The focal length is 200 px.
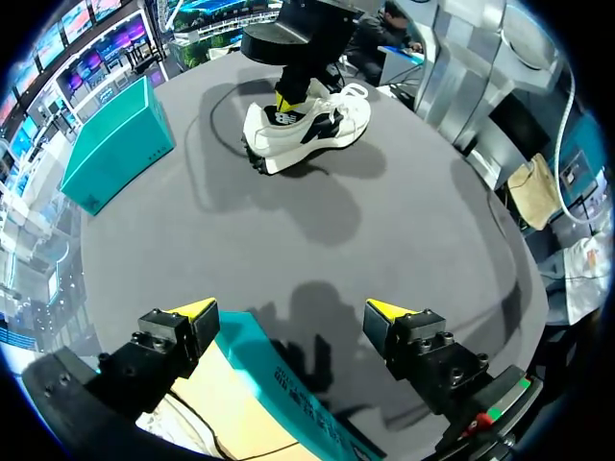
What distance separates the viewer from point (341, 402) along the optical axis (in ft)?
0.677

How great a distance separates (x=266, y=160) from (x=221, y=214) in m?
0.119

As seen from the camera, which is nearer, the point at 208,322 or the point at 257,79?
the point at 208,322

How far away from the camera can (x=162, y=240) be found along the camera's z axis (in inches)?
11.87

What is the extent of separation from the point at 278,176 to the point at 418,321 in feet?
1.060

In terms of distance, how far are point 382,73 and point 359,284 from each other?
1426 millimetres

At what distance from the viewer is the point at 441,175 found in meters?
0.360

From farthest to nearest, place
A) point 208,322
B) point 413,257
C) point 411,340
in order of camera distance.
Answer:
point 413,257 > point 208,322 > point 411,340

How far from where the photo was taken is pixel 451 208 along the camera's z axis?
32.8cm

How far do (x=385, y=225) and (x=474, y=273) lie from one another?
21.4 centimetres

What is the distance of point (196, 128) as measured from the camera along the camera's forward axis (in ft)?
1.367

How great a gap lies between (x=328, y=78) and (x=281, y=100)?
97mm

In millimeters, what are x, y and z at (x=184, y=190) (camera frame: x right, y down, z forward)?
(-226, -76, 342)

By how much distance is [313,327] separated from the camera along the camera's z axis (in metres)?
0.254

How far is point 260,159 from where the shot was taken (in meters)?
0.330

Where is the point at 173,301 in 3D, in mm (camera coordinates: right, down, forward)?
(-202, 112, 261)

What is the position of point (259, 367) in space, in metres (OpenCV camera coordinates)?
(-0.036, 0.119, 0.144)

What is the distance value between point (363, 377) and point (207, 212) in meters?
0.360

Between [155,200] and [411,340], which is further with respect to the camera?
[155,200]

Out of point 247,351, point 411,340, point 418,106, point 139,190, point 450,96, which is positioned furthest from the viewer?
point 418,106

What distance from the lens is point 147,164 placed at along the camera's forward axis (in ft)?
1.192

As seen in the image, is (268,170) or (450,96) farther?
(450,96)

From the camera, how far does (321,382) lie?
0.221m
